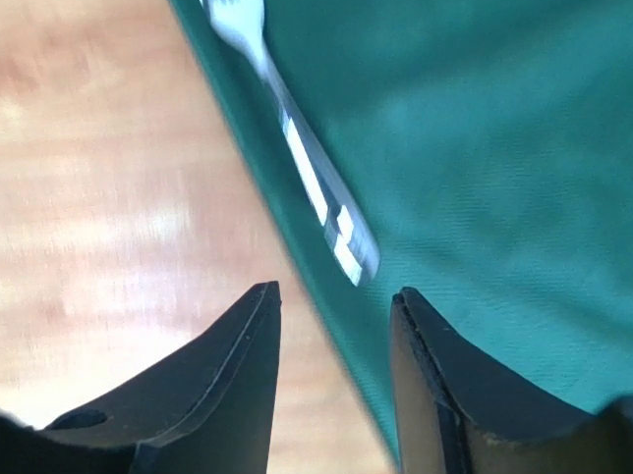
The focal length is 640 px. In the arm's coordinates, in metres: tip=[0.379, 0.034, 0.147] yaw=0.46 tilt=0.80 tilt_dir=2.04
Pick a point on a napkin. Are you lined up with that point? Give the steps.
Napkin: pixel (600, 96)
Going straight down, the gripper lands at: (339, 242)
Error right in the picture ≈ 0.108 m
Error up in the picture ≈ 0.061 m
Picture right, in the arm's axes = (cos(yaw), sin(yaw)) = (cos(0.46), sin(0.46)) = (0.896, 0.444)
Picture up, in the arm's axes = (-sin(yaw), cos(yaw)) = (-0.444, 0.896)
Move = error right × picture right + error up × picture up = 0.108 × (0.896, 0.444) + 0.061 × (-0.444, 0.896) = (0.070, 0.103) m
Target = tip + move = (0.379, 0.034) + (0.070, 0.103) = (0.449, 0.137) m
Distance to move = √(0.070² + 0.103²) = 0.125 m
Lined up (within 0.02 m)? 0.125 ≥ 0.02, so no
